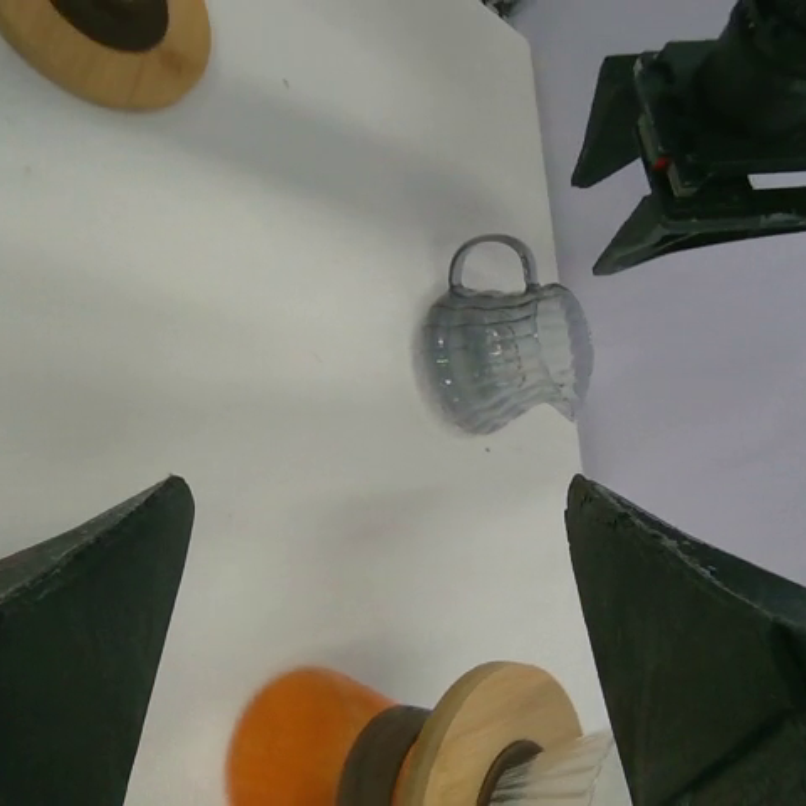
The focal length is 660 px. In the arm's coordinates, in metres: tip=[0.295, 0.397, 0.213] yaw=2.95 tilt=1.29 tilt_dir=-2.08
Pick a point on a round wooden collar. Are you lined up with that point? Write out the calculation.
Round wooden collar: pixel (121, 54)
Where the gripper would land if lowered straight down: (40, 538)
Gap right in the picture ≈ -0.003 m
Gap up in the picture ≈ 0.237 m
Picture right, in the arm's axes = (cos(yaw), sin(yaw)) = (cos(2.95), sin(2.95)) = (-0.982, 0.190)
Picture up, in the arm's axes = (-sin(yaw), cos(yaw)) = (-0.190, -0.982)
Move = gap right × picture right + gap up × picture up = -0.003 × (-0.982, 0.190) + 0.237 × (-0.190, -0.982) = (-0.042, -0.233) m
New position = tip + move = (0.295, 0.397) + (-0.042, -0.233) = (0.253, 0.164) m
Length of the move = √((-0.042)² + (-0.233)²) = 0.237 m
Lined up (within 0.02 m)? 0.237 ≥ 0.02, so no
